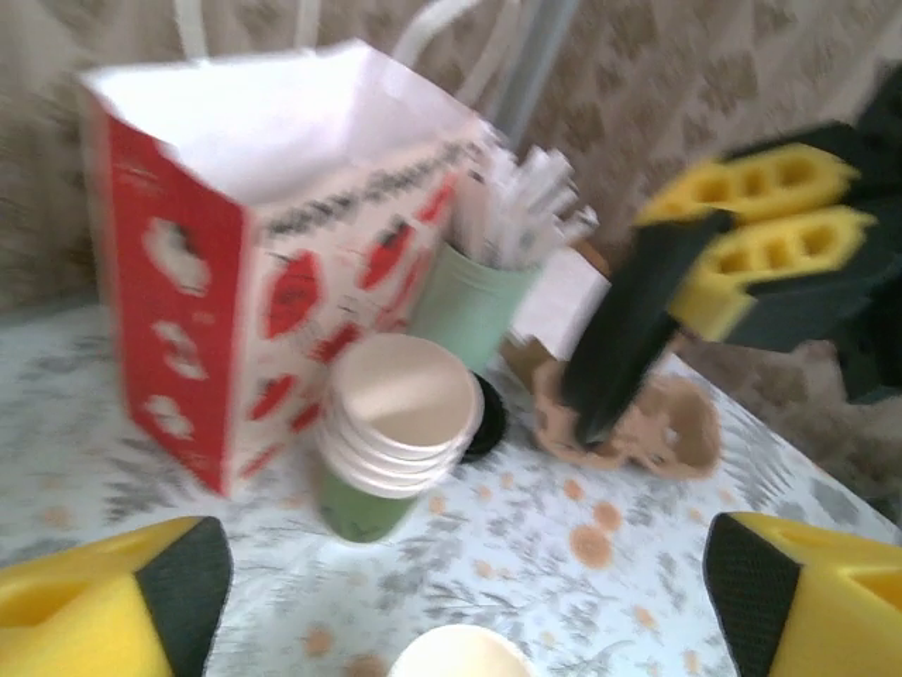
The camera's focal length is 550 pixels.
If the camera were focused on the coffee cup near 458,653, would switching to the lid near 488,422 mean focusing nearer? no
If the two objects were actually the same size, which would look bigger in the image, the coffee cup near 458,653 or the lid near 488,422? the coffee cup
